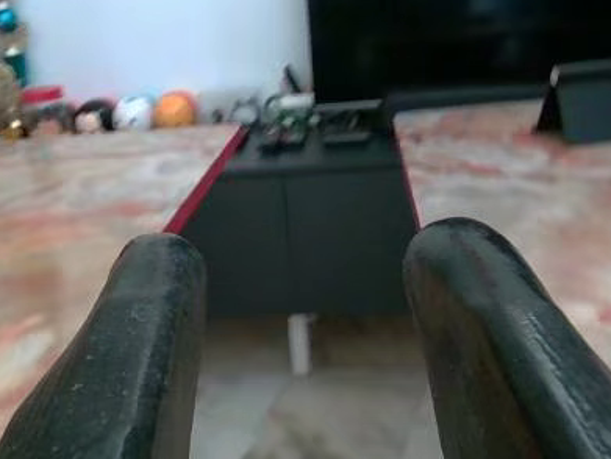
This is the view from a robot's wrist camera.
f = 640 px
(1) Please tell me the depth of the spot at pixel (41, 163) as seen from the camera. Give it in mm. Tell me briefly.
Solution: About 799 mm from the camera.
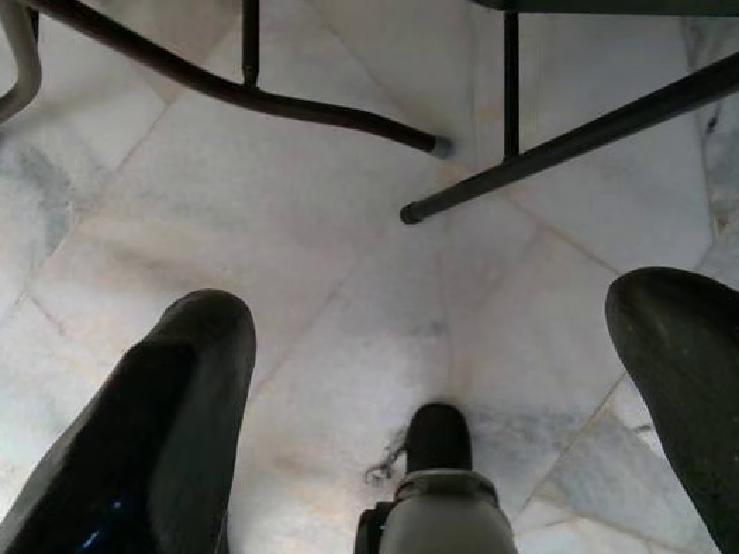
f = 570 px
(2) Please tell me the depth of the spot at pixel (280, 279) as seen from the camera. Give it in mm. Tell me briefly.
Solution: About 675 mm from the camera.
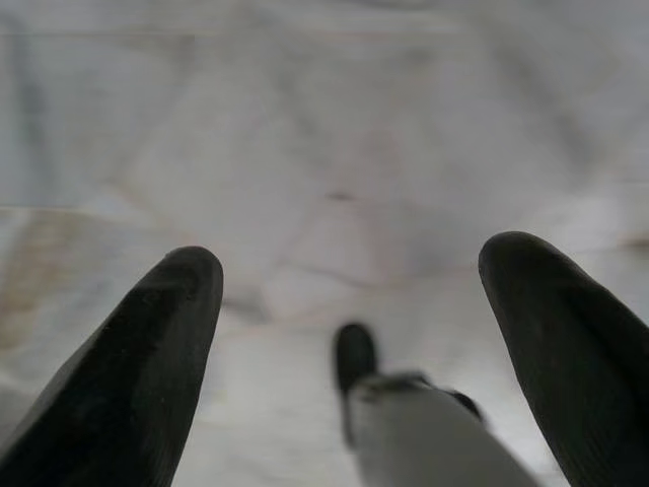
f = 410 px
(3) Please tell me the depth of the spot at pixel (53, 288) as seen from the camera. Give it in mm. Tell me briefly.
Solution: About 742 mm from the camera.
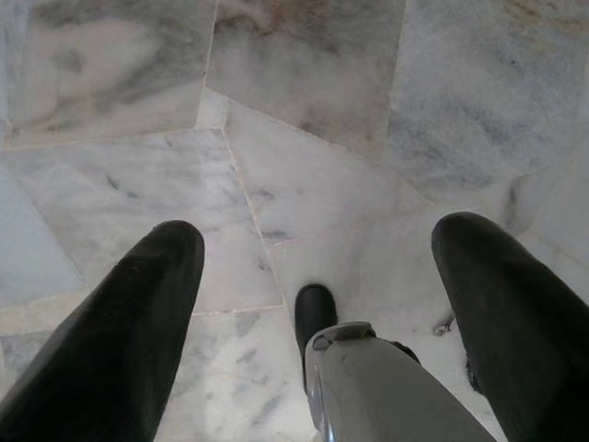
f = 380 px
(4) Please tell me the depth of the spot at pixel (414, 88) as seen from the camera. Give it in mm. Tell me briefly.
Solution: About 632 mm from the camera.
